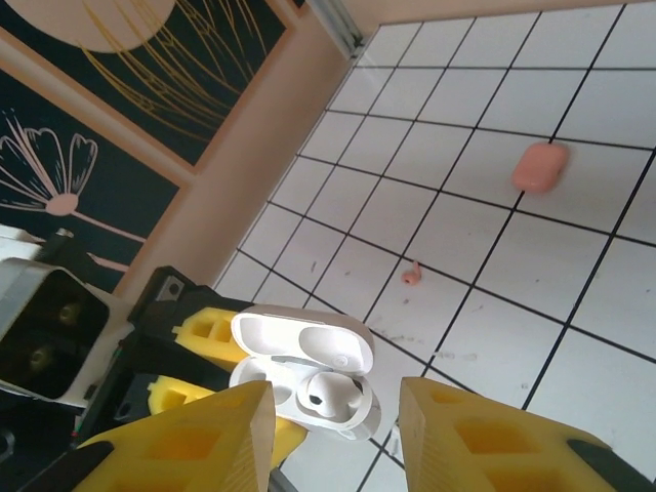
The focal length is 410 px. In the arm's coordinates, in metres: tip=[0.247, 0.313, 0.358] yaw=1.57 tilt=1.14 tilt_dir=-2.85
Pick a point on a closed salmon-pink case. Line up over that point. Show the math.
Closed salmon-pink case: pixel (540, 167)
Where the gripper would land: (560, 485)
Gap right in the picture: about 0.075 m, ignoring height (the point only appears left of the landing spot because of the viewpoint)
Gap up in the picture: about 0.297 m
Picture right, in the arm's axes = (cos(yaw), sin(yaw)) = (cos(1.57), sin(1.57)) = (0.001, 1.000)
Picture up, in the arm's axes = (-sin(yaw), cos(yaw)) = (-1.000, 0.001)
Move = gap right * picture right + gap up * picture up = 0.075 * (0.001, 1.000) + 0.297 * (-1.000, 0.001) = (-0.297, 0.075) m
Goal = tip + move = (0.247, 0.313) + (-0.297, 0.075) = (-0.050, 0.388) m
Length of the move = sqrt((-0.297)^2 + 0.075^2) = 0.306 m
Lined up before moving (within 0.02 m)? 0.306 >= 0.02, so no
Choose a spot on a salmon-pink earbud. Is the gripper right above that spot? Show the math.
Salmon-pink earbud: pixel (412, 273)
Where the gripper would land: (560, 485)
Gap right in the picture: about -0.094 m
Gap up in the picture: about 0.227 m
Picture right, in the arm's axes = (cos(yaw), sin(yaw)) = (cos(1.57), sin(1.57)) = (0.001, 1.000)
Picture up, in the arm's axes = (-sin(yaw), cos(yaw)) = (-1.000, 0.001)
Move = gap right * picture right + gap up * picture up = -0.094 * (0.001, 1.000) + 0.227 * (-1.000, 0.001) = (-0.227, -0.094) m
Goal = tip + move = (0.247, 0.313) + (-0.227, -0.094) = (0.020, 0.219) m
Length of the move = sqrt((-0.227)^2 + (-0.094)^2) = 0.246 m
Lined up (within 0.02 m)? 0.246 >= 0.02, so no
